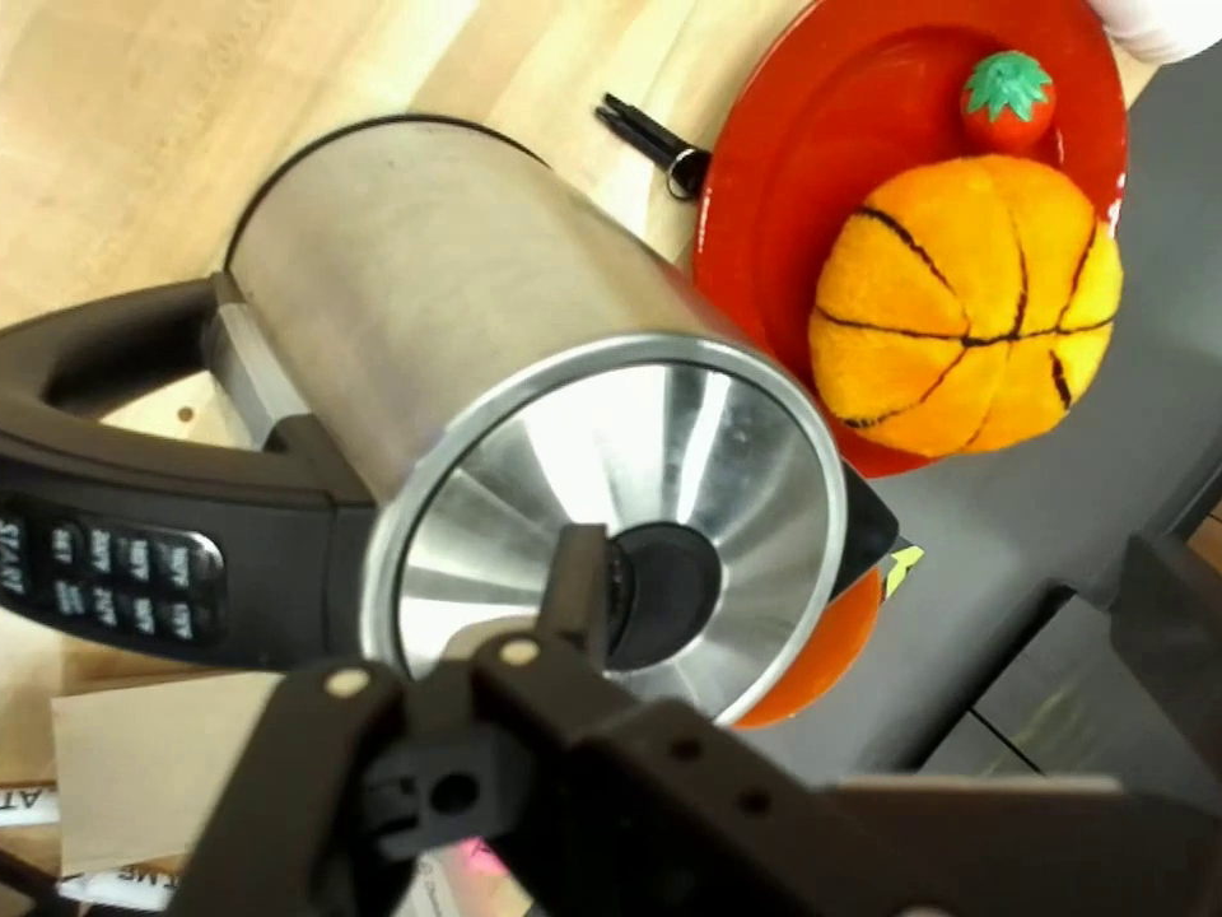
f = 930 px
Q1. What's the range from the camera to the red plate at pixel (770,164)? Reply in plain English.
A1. Maybe 41.8 cm.

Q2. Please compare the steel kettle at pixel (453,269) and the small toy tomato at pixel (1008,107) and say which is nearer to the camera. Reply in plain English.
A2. That's the steel kettle.

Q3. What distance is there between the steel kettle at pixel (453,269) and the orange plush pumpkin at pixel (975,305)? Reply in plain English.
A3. That's roughly 24.6 cm.

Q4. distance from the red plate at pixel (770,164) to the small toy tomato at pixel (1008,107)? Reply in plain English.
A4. About 11.8 cm apart.

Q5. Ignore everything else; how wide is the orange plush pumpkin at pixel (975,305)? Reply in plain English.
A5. 13.4 cm

